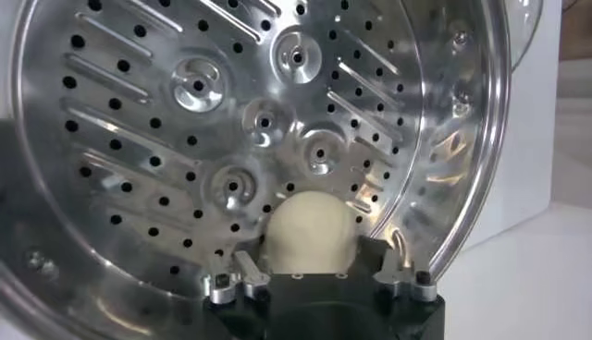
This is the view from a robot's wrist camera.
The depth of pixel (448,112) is 24.0 cm.
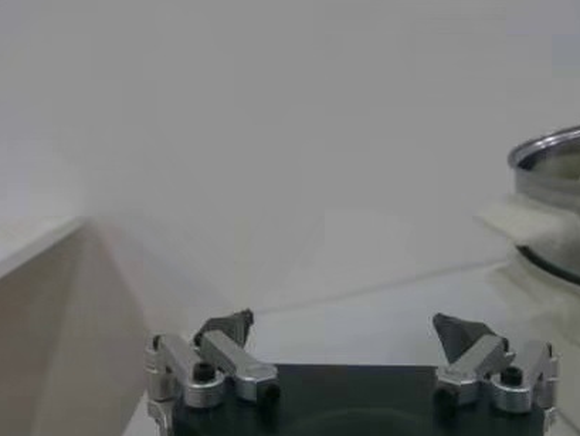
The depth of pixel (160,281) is 70.5 cm.
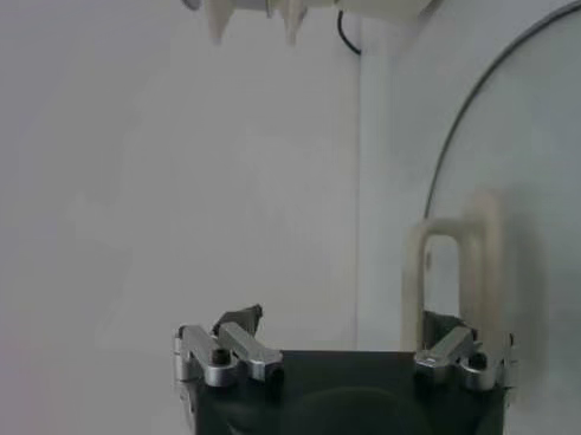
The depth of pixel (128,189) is 57.9 cm.
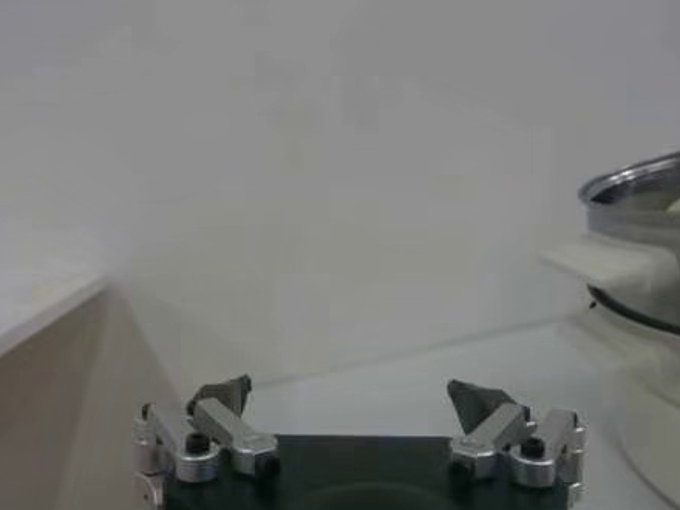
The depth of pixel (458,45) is 60.0 cm.
